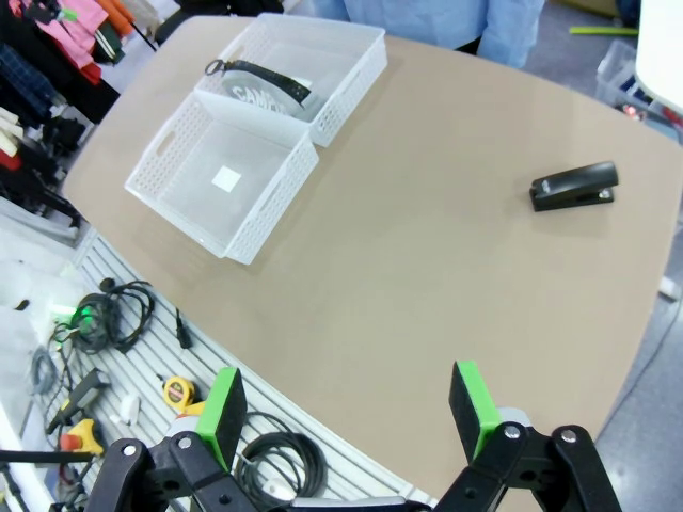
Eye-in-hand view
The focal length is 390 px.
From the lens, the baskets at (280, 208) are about 546mm away.
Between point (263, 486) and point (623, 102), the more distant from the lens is point (623, 102).
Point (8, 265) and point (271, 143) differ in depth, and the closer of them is point (271, 143).
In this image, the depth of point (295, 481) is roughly 554mm.
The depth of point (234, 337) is 528mm.
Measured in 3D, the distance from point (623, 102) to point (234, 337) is 1743mm.
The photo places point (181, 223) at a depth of 525mm.
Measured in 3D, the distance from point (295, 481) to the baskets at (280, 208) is 429mm.
